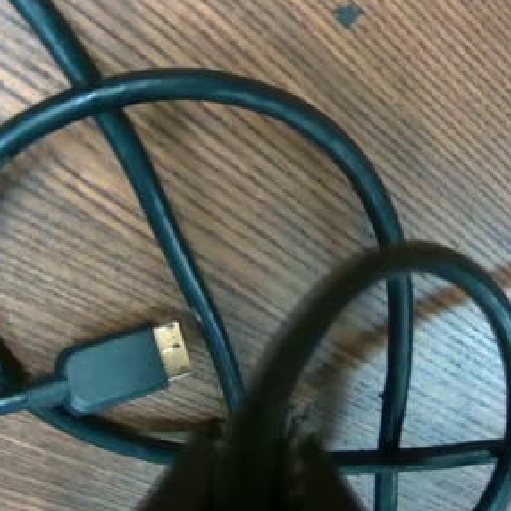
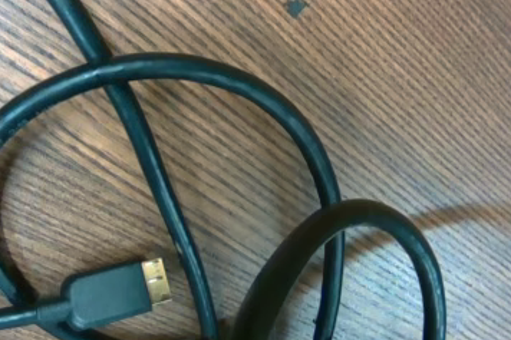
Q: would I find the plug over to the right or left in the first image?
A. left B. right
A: A
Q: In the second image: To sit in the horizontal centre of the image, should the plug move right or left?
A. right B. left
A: A
